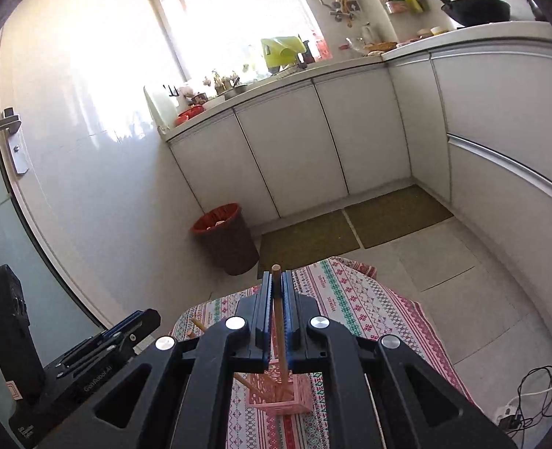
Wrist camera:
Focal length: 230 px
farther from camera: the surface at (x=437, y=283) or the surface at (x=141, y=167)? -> The surface at (x=141, y=167) sits farther back.
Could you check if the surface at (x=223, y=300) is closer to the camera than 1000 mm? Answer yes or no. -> yes
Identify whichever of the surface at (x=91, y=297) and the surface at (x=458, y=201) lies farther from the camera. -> The surface at (x=458, y=201) sits farther back.
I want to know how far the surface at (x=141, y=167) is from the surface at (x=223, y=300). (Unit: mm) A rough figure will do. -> Looks like 662 mm.
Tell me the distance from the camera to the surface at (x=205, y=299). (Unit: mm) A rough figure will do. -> The camera is 1001 mm from the surface at (x=205, y=299).
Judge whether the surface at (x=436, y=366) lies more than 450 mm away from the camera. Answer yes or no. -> no
